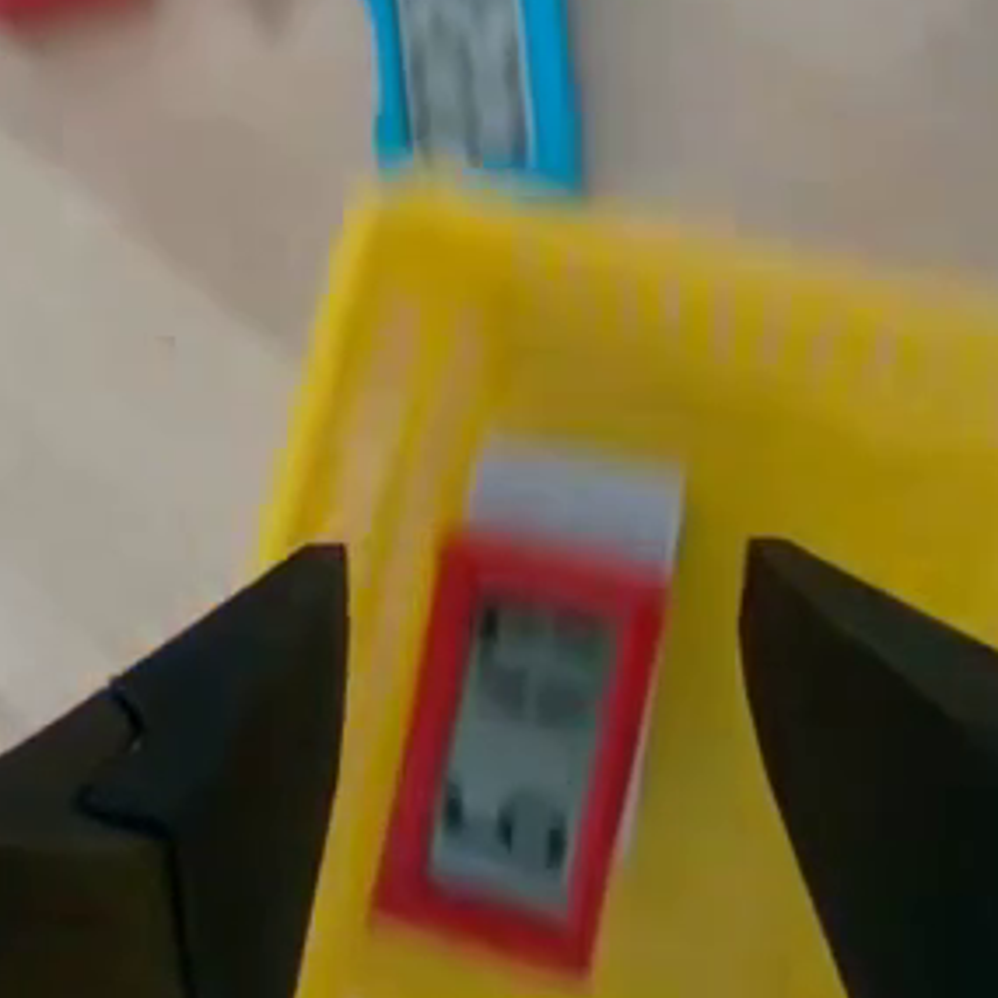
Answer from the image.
Is the red digital clock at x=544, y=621 too wide to fit in a gripper that opens to 0.05 m?
Answer:
No.
State whether the red digital clock lies to the right or left of the yellow tray at x=817, y=400 as seen in the image.
Answer:
Left.
On the screen, to get to the yellow tray at x=817, y=400, which vertical direction does the red digital clock need to take?
Answer:
Up.
